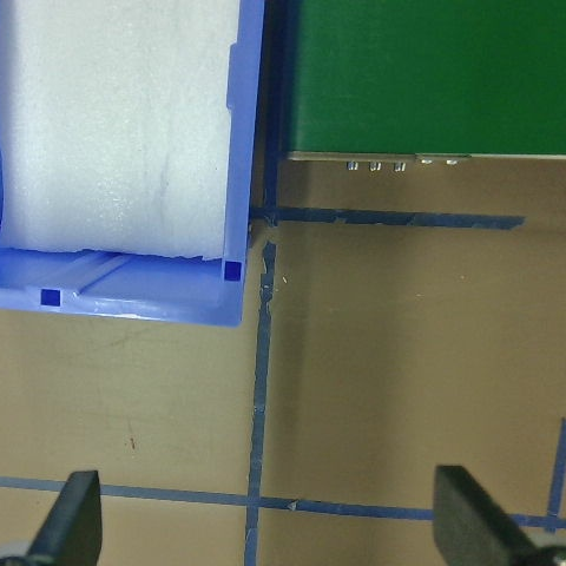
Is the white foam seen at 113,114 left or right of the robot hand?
Left.
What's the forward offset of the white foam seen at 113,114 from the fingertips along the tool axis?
0.240 m.
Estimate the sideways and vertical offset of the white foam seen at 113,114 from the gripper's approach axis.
0.087 m to the left, 0.153 m up.
